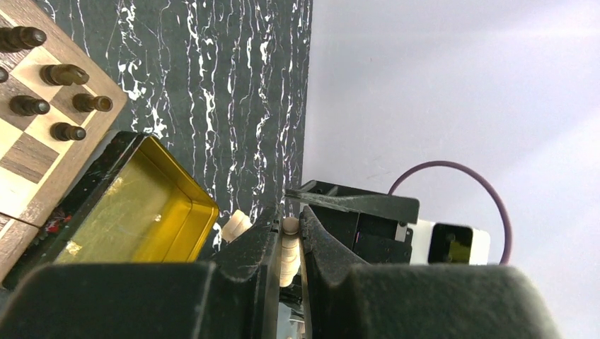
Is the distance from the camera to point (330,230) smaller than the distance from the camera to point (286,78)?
yes

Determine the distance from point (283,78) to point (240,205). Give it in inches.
11.6 in

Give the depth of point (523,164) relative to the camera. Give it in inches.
26.4 in

